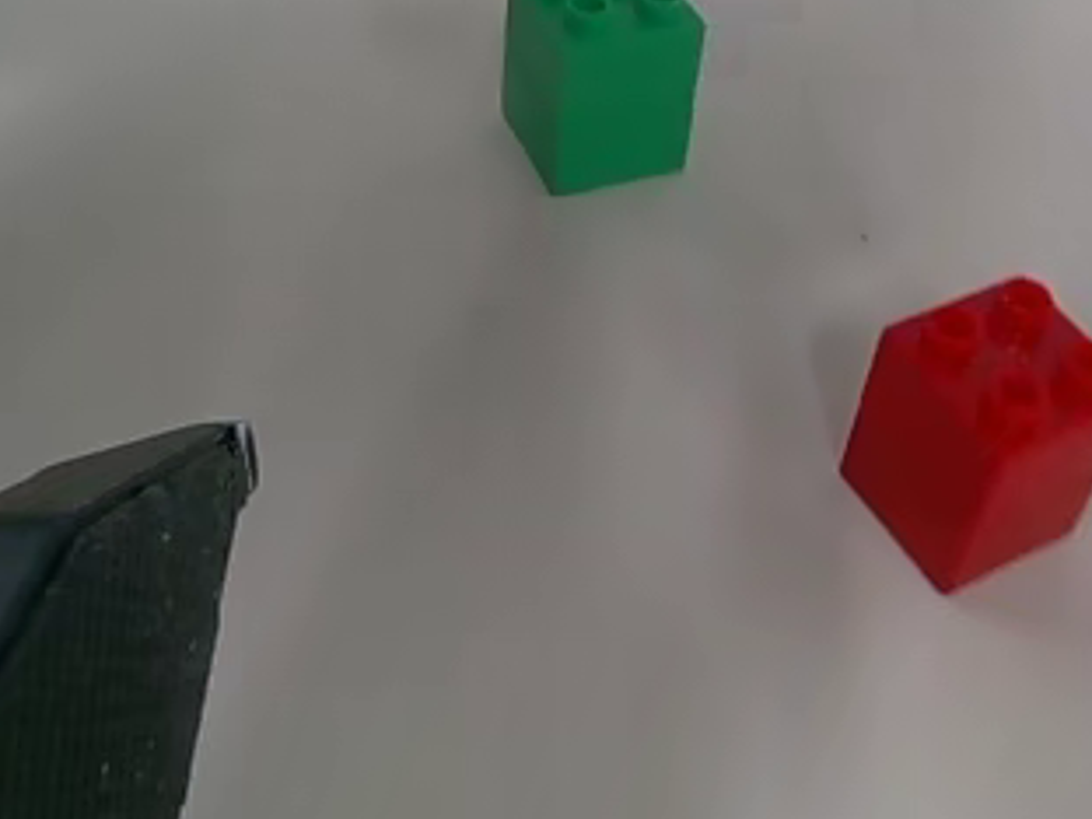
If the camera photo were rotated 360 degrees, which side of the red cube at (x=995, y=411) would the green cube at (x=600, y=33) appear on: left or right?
left

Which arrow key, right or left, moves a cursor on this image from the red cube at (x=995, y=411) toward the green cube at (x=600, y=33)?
left

